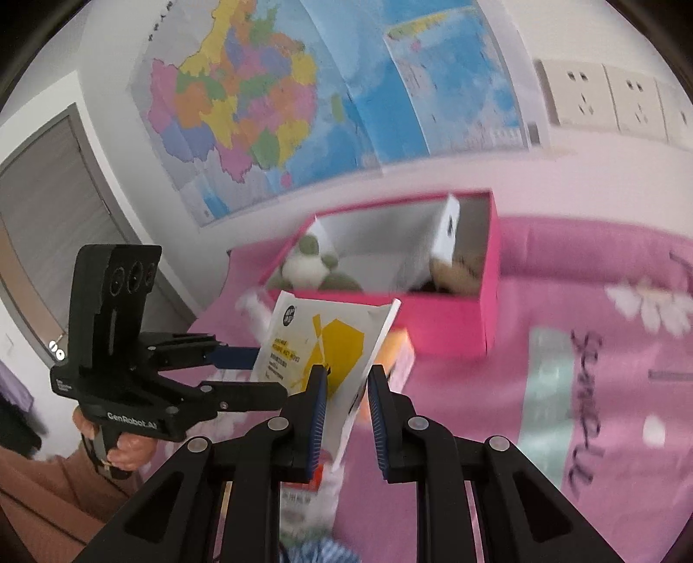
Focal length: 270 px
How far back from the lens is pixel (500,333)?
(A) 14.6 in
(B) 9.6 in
(B)
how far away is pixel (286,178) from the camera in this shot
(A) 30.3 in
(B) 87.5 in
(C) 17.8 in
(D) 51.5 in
(C)
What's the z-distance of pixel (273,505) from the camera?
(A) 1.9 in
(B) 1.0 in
(A)
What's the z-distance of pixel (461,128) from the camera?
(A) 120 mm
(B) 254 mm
(B)
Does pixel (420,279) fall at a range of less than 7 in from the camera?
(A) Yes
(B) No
(B)
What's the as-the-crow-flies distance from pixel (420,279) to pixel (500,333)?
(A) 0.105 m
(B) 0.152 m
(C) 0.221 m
(A)
